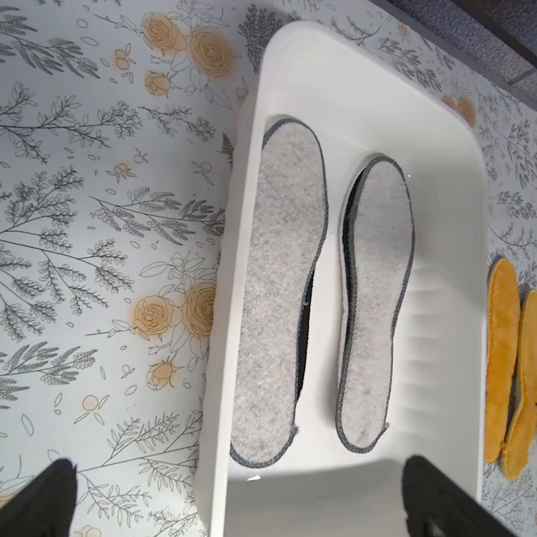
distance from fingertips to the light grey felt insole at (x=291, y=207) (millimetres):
212
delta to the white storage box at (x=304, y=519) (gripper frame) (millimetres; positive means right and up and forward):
[57, -196, 100]
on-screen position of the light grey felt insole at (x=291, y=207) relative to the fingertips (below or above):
above
